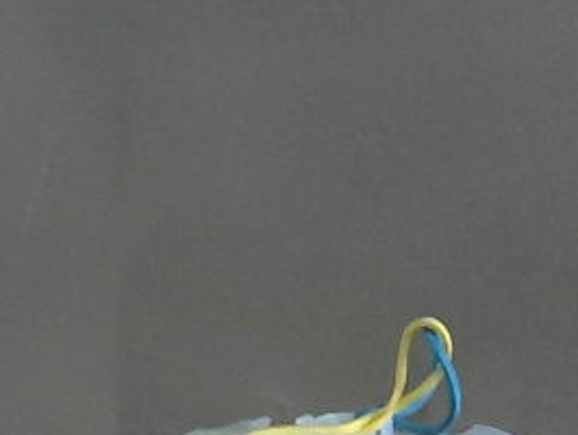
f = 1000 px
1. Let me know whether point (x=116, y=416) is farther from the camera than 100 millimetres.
yes
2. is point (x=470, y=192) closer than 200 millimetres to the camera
no
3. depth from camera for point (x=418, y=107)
264 millimetres
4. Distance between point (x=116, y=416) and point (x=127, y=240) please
49 millimetres
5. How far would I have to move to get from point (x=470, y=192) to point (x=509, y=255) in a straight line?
19 millimetres
